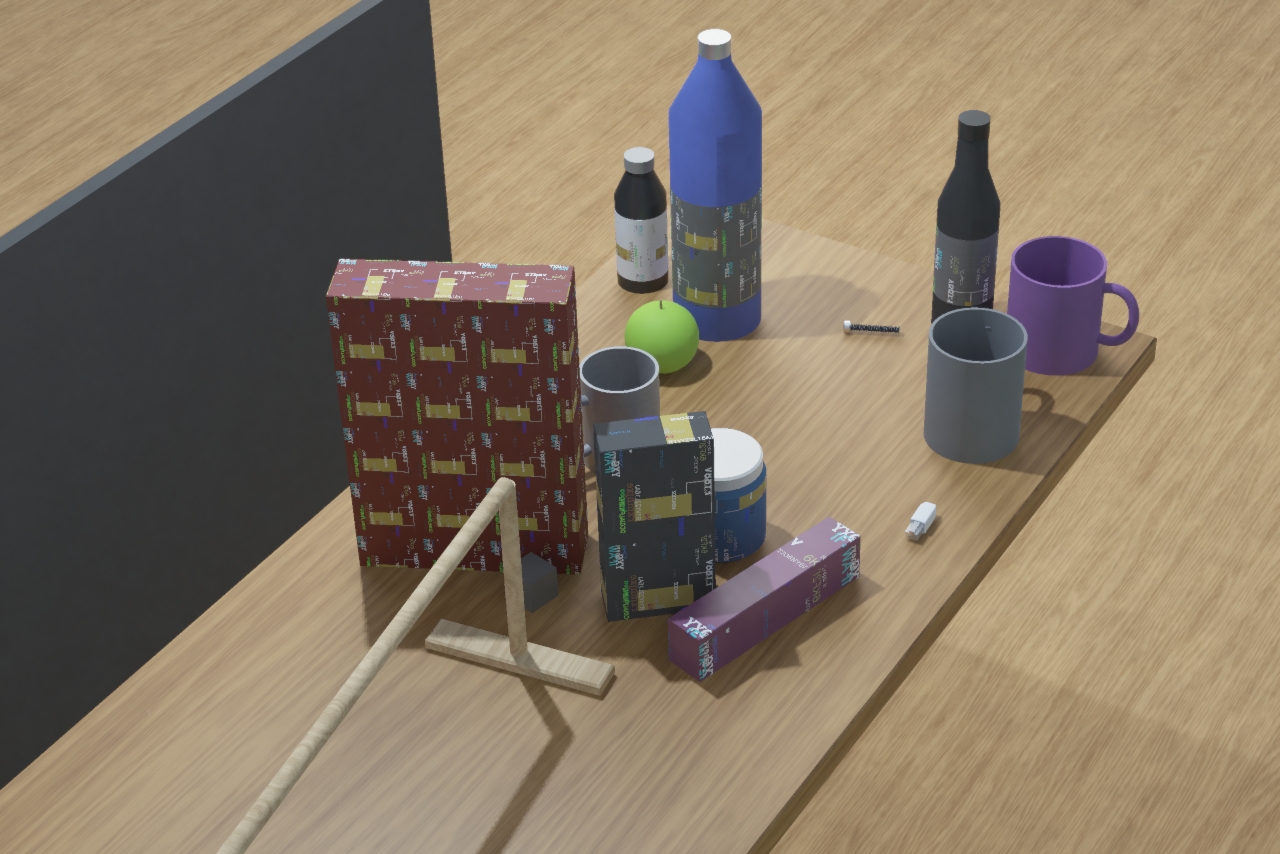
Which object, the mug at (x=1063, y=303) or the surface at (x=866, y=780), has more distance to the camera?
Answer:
My answer is the surface at (x=866, y=780).
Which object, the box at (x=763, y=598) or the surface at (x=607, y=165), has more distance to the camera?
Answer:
My answer is the surface at (x=607, y=165).
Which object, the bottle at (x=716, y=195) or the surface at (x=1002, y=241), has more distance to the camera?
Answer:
My answer is the surface at (x=1002, y=241).
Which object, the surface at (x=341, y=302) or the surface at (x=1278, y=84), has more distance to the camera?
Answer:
My answer is the surface at (x=1278, y=84).
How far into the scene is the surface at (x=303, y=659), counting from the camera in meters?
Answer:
It's 2.02 m away.
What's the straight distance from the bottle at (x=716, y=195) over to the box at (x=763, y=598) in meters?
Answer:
Straight line: 0.46 m.
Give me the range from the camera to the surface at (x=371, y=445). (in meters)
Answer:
About 2.03 m.
